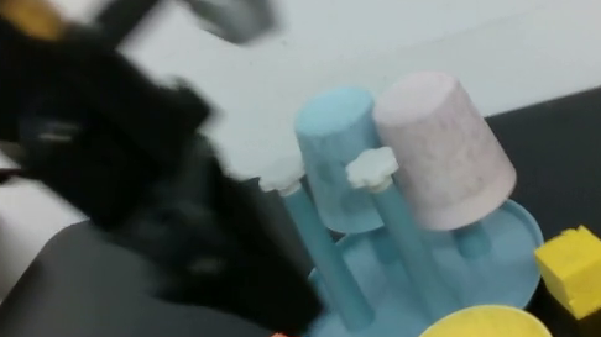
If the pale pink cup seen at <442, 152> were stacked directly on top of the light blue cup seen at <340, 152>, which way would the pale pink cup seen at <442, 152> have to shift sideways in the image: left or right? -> left
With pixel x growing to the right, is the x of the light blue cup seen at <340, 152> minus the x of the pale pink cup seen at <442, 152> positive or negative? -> negative
